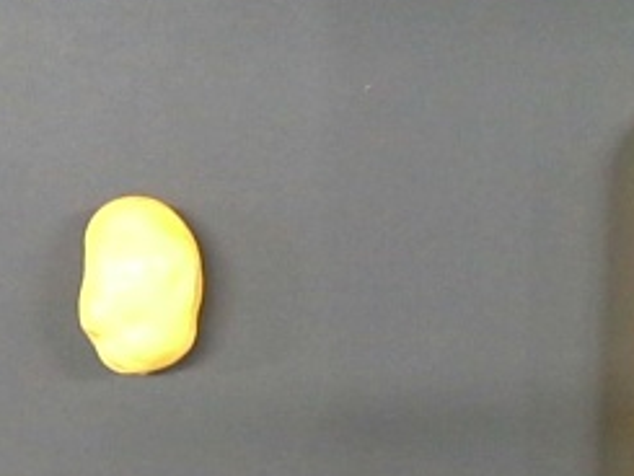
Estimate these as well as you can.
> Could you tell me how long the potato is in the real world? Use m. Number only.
0.094
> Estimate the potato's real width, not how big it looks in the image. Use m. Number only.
0.065
